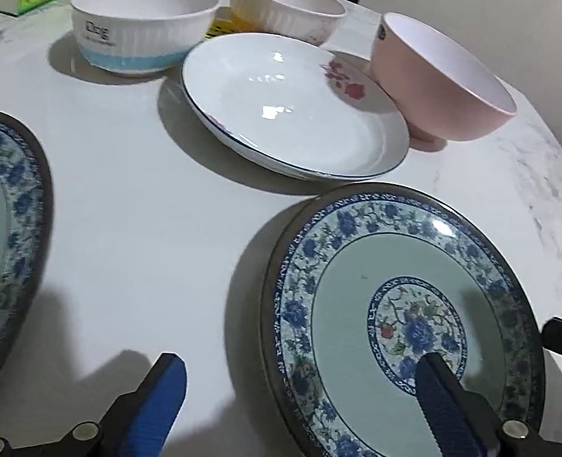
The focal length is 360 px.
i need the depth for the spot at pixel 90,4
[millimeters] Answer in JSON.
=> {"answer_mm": 207}
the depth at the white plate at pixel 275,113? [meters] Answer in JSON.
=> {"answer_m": 0.263}
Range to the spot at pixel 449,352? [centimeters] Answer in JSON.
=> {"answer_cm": 18.2}
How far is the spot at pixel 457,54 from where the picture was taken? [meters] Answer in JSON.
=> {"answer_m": 0.322}
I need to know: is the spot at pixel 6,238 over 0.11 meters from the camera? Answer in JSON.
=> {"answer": true}
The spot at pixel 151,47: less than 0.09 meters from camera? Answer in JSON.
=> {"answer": false}
